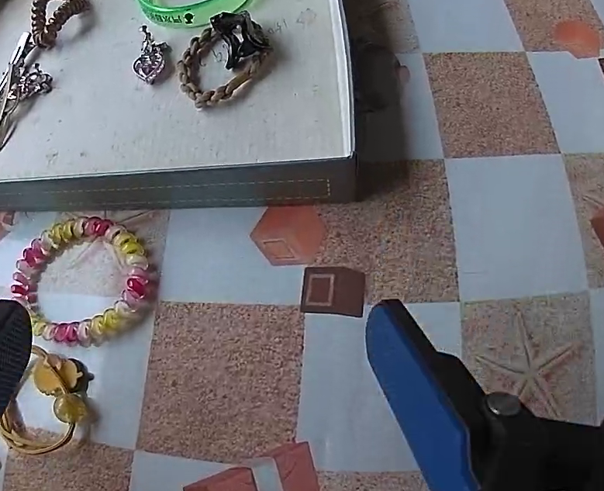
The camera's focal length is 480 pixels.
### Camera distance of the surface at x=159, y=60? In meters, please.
0.240 m or so.

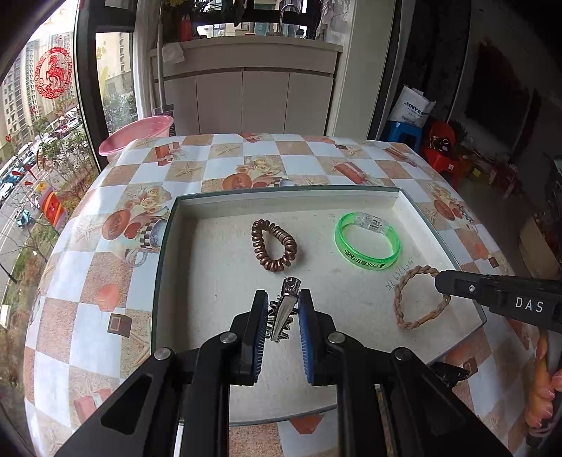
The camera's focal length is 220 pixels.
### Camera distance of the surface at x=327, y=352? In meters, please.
0.072 m or so.

